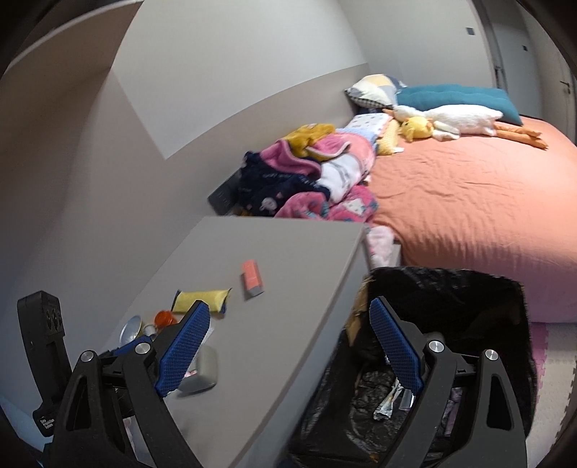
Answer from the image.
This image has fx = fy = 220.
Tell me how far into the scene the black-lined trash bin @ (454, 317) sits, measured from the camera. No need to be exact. about 0.34m
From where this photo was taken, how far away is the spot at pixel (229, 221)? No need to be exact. about 0.55m
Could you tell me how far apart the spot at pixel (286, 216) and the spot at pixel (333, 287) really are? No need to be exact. about 0.29m
